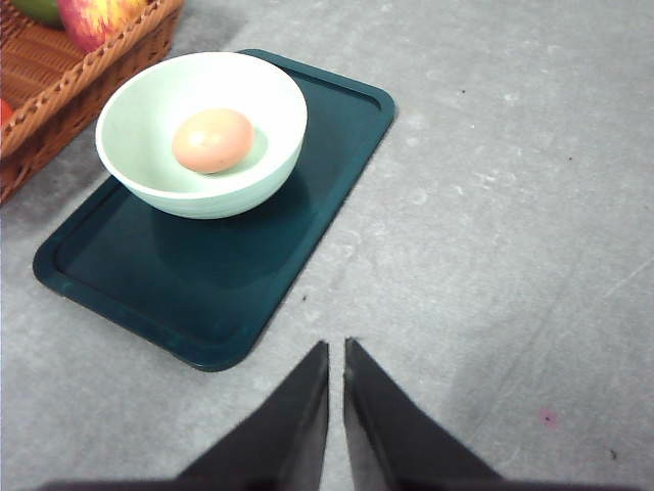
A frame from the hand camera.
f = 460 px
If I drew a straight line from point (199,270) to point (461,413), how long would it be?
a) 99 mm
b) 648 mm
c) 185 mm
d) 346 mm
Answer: c
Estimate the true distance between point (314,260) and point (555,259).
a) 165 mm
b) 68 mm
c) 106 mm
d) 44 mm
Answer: a
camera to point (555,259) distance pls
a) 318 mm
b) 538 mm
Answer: a
